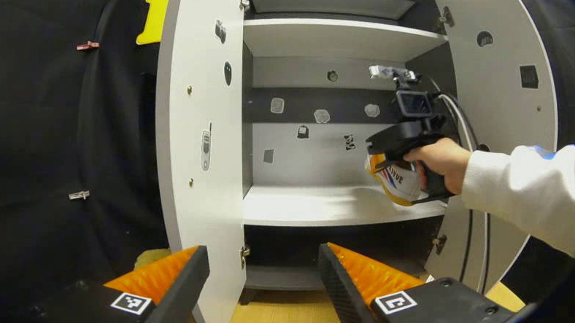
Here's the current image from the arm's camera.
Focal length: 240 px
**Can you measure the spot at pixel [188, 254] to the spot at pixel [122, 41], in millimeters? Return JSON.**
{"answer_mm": 1061}

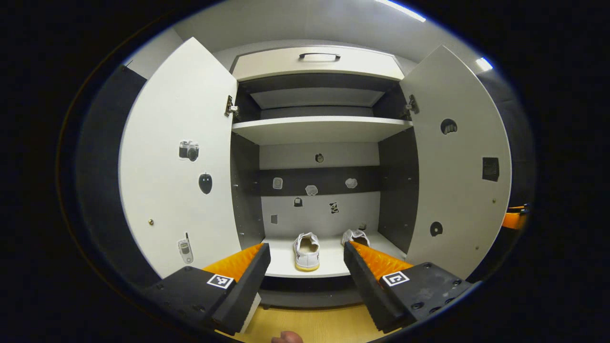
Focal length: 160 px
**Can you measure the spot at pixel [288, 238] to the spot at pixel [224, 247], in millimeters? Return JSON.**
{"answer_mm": 357}

